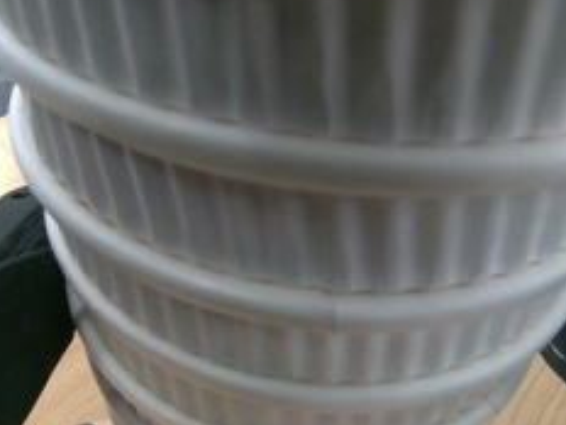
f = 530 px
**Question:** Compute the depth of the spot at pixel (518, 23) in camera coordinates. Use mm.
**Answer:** 34 mm

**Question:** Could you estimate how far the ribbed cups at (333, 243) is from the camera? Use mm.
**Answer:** 44 mm

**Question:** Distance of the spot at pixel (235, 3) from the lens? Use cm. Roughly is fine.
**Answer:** 3 cm

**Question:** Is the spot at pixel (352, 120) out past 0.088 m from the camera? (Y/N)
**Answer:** N

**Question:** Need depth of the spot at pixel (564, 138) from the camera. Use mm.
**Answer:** 40 mm

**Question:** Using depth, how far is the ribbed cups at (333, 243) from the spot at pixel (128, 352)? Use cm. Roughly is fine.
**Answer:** 3 cm

